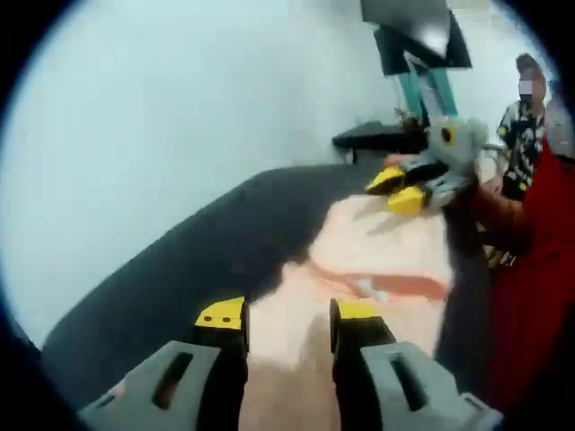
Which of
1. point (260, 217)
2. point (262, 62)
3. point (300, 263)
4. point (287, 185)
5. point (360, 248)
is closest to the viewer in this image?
point (360, 248)

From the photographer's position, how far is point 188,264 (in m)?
0.302

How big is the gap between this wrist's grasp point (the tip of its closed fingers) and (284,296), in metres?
0.079

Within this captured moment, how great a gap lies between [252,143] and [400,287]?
0.716m

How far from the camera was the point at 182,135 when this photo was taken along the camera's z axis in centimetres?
48.0

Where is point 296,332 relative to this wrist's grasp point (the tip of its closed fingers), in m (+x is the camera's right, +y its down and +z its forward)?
(0.007, 0.056, 0.025)

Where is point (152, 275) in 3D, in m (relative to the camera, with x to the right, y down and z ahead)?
(-0.280, 0.119, 0.290)

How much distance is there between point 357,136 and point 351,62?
3.087ft

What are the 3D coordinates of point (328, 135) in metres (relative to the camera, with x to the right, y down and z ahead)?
(0.231, -0.521, 1.135)

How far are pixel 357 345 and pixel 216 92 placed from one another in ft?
2.433

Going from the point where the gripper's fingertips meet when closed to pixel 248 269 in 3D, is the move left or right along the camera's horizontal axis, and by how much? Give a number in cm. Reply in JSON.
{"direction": "left", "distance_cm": 6.0}

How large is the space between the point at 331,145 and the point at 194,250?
1.096m

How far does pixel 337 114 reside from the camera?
3.915 ft

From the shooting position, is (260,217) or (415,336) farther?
(260,217)

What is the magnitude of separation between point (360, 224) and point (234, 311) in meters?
0.205

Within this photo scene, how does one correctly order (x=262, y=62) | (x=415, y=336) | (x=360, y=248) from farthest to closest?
1. (x=262, y=62)
2. (x=360, y=248)
3. (x=415, y=336)

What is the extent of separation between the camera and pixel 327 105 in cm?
108.7

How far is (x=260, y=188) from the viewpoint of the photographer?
1.881 ft

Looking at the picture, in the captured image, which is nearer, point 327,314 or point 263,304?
point 327,314

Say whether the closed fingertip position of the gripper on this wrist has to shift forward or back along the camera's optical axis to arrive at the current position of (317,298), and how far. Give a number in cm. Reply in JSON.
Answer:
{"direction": "forward", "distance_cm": 5.6}

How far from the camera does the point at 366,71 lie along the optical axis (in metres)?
1.464

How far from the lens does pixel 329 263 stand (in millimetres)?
201

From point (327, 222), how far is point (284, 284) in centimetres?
12.2

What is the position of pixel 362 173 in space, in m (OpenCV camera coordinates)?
(0.186, -0.112, 0.474)

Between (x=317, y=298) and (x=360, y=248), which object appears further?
(x=360, y=248)

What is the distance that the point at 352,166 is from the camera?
0.546 m

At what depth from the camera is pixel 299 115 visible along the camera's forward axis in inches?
35.53
